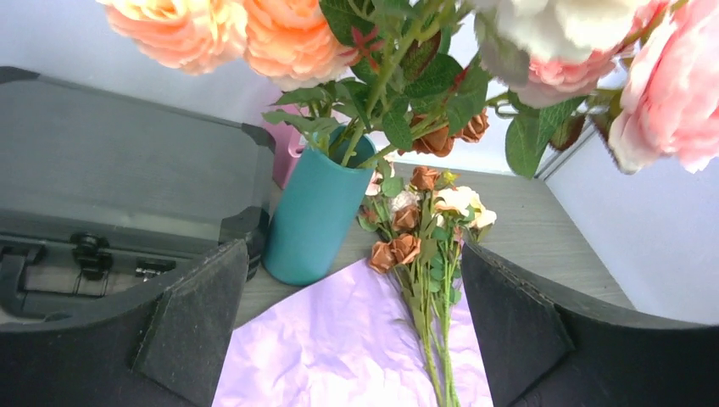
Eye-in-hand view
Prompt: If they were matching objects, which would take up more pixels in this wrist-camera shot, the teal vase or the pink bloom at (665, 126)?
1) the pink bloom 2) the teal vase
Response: 1

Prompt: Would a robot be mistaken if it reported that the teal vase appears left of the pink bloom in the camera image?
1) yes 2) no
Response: 2

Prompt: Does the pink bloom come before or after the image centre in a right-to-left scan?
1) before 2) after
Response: 1

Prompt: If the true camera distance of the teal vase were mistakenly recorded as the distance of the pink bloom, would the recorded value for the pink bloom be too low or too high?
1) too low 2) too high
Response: 2

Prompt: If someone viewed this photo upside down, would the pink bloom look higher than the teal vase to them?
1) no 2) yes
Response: 1

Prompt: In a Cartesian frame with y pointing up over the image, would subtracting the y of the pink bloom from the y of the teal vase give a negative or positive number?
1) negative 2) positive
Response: 1

